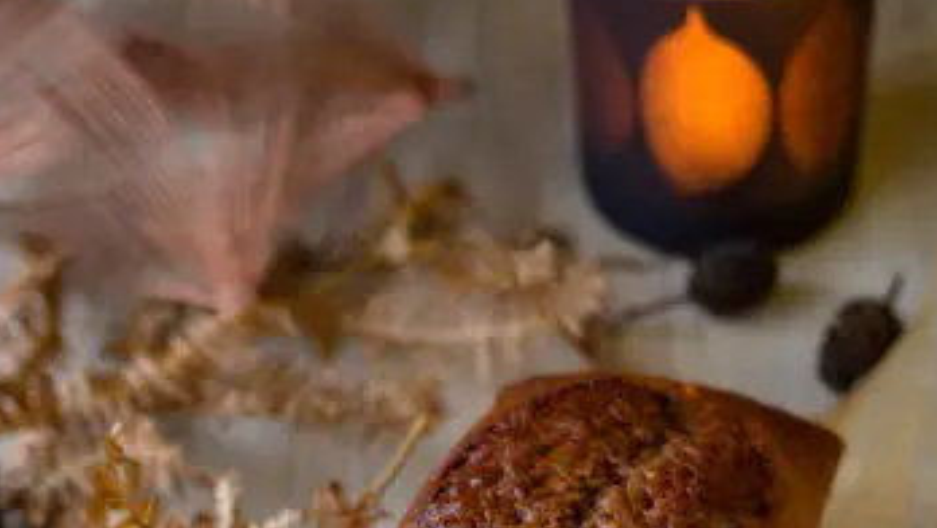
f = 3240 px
The distance between the camera and the glass candle holder at <720, 28> comes out to 33 inches.
